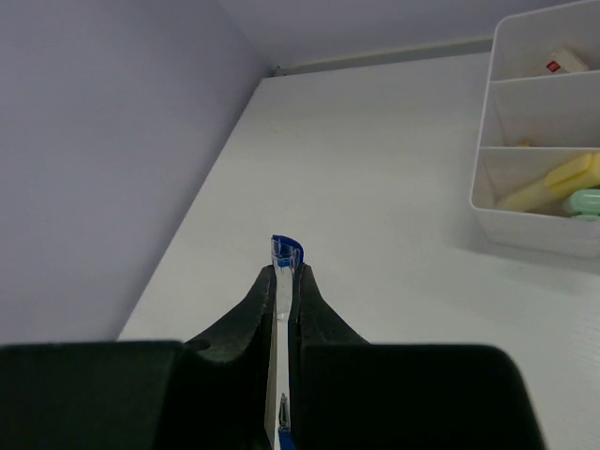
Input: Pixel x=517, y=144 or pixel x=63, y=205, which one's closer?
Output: pixel x=517, y=144
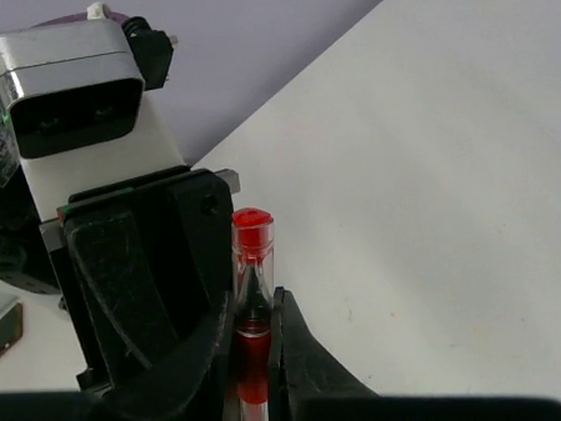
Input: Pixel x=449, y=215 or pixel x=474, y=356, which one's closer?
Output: pixel x=474, y=356
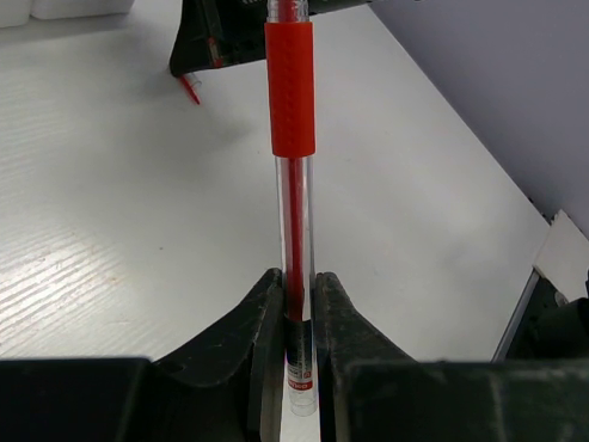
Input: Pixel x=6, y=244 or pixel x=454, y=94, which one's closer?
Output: pixel x=6, y=244
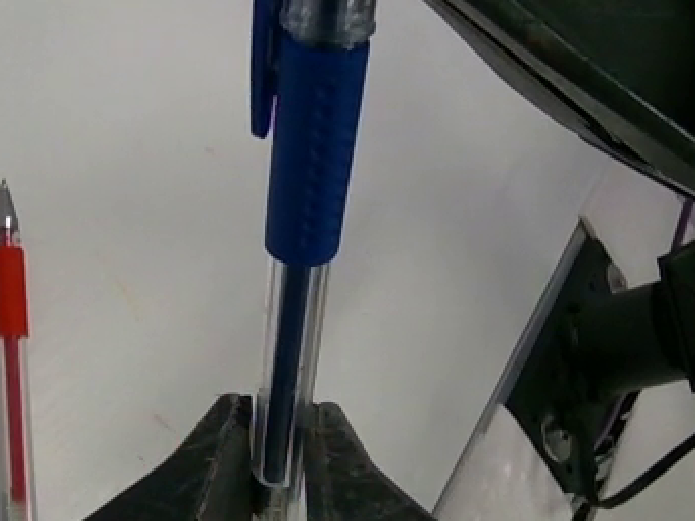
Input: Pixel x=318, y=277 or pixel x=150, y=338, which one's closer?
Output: pixel x=318, y=277
